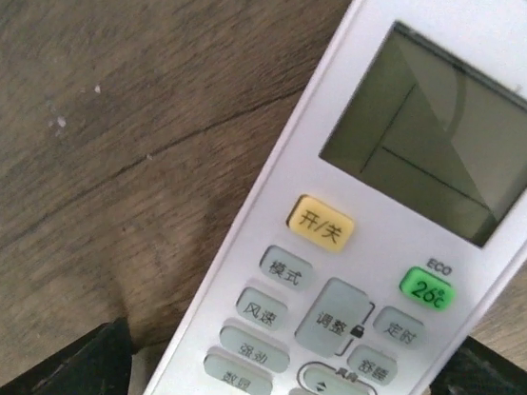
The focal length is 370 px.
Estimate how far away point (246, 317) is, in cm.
7.7
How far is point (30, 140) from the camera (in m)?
0.087
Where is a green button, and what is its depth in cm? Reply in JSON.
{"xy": [419, 285], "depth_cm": 7.3}
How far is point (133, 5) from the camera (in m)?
0.079
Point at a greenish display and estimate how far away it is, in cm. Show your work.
Location: (430, 132)
Edge pixels: (358, 88), (523, 191)
Span in pixels = sqrt((523 - 358)^2 + (191 - 88)^2) = 195 px
Physical span: about 3.6 cm
Depth = focal length * physical span / span in pixels = 370 * 3.6 / 195 = 6.8 cm
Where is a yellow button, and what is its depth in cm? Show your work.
Location: (316, 222)
Edge pixels: (294, 209), (347, 239)
Span in pixels = sqrt((347 - 294)^2 + (239 - 209)^2) = 61 px
Physical span: about 1.2 cm
Depth = focal length * physical span / span in pixels = 370 * 1.2 / 61 = 7.3 cm
